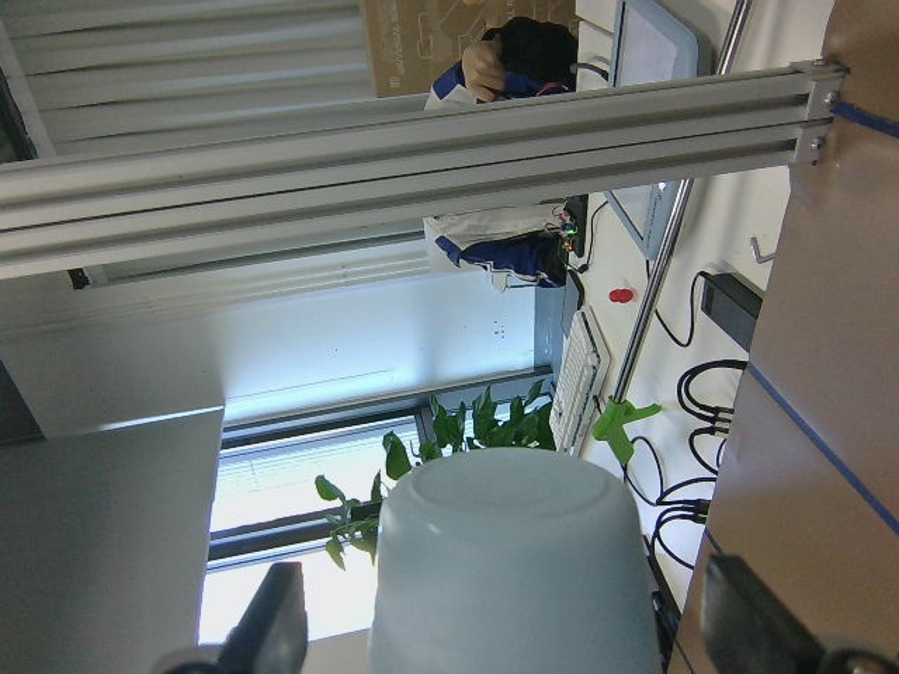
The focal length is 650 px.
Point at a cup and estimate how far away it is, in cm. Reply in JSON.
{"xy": [512, 562], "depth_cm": 11.6}
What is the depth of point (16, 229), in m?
0.380
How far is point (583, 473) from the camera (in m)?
0.140
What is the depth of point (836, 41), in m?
0.427
